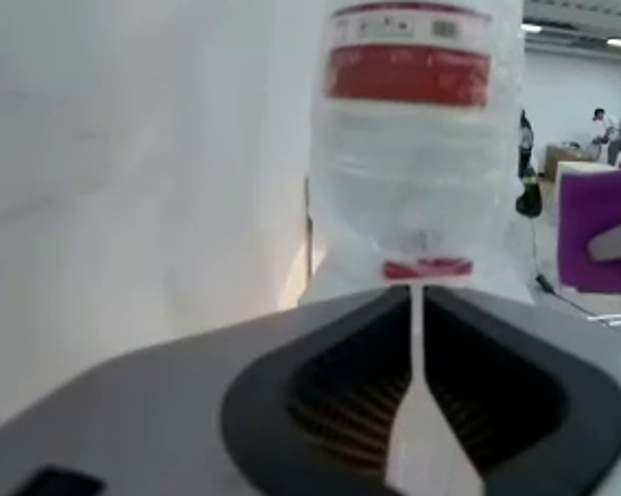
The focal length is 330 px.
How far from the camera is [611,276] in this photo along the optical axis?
23.4cm

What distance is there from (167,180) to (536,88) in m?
5.21

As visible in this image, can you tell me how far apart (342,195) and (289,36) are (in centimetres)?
66.1

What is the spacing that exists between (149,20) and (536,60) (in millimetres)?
5350

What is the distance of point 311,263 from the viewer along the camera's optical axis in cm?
127.5

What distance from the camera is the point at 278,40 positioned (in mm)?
725

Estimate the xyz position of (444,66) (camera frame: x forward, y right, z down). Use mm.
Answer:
(246, 116, -160)

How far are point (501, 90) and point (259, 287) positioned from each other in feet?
2.47

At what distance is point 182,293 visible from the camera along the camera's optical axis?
0.60m

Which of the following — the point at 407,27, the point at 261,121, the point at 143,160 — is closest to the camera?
the point at 407,27

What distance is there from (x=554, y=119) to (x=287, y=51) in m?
4.87

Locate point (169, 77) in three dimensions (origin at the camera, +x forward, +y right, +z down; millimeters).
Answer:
(451, -222, -231)

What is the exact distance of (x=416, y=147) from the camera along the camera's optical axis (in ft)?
0.94

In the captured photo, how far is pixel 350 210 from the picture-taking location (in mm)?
351

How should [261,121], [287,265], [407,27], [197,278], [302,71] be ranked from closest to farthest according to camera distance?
[407,27]
[197,278]
[261,121]
[302,71]
[287,265]

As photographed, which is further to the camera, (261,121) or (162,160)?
(261,121)

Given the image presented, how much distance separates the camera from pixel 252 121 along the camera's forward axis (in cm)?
71.2

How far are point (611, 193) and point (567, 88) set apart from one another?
17.522ft

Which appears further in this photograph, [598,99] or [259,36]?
[598,99]

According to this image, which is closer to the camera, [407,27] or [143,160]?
[407,27]

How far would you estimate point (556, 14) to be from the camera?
285.4 centimetres

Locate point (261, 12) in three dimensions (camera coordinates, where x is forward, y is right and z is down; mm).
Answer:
(618, -141, -496)

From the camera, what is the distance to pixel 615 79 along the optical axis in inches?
127.33
